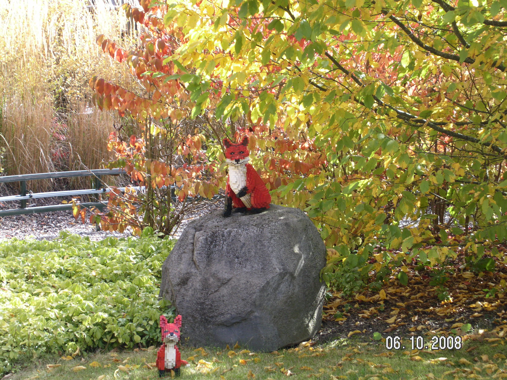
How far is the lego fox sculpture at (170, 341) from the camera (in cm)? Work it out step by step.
Opposite edges: (160, 315), (163, 376)
True size ≈ 26.7 cm
Size in the image = √((163 - 160)² + (376 - 315)²) = 61 px
Focal length ≈ 1670 px
Depth = focal length · true size / size in the image = 1670 · 26.7 / 61 = 731.0 cm
